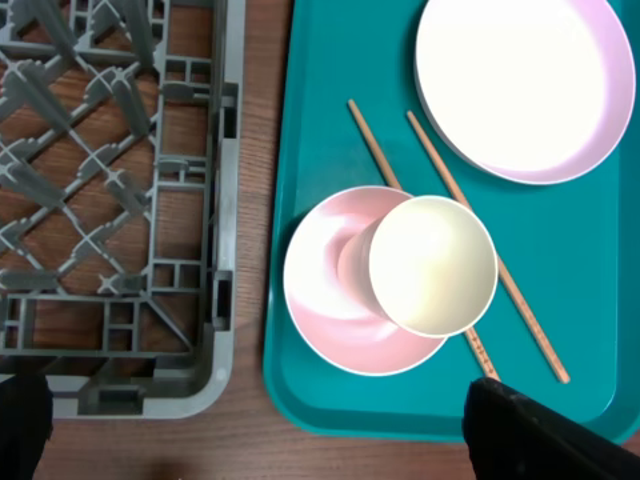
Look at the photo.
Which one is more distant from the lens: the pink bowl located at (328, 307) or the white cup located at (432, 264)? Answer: pink bowl
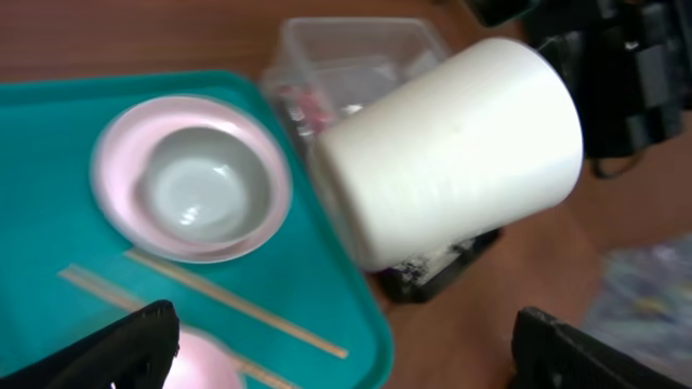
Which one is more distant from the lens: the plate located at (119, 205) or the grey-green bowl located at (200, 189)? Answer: grey-green bowl
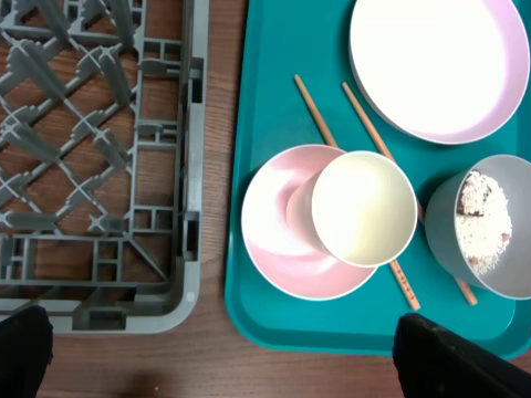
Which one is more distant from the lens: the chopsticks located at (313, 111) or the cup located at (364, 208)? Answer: chopsticks
